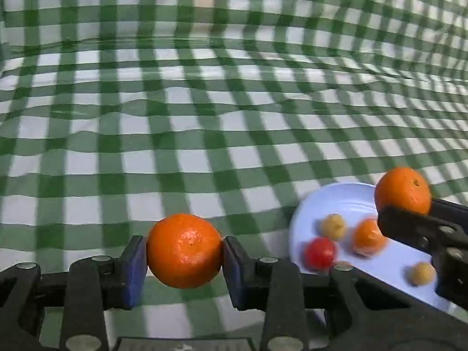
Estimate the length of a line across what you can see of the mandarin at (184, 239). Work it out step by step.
Physical span ~ 3.3 cm
Edges: (183, 213), (186, 289)
Apparent span = sqrt((186 - 183)**2 + (289 - 213)**2) = 76 px
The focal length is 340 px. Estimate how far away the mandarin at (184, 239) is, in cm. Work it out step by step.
Distance = focal length * physical span / apparent span = 340 * 3.3 / 76 = 14.8 cm
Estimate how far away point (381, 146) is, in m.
0.45
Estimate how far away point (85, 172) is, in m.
0.34
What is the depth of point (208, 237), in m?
0.14
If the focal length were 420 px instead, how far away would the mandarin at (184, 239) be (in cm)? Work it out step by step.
Distance = focal length * physical span / apparent span = 420 * 3.3 / 76 = 18.2 cm
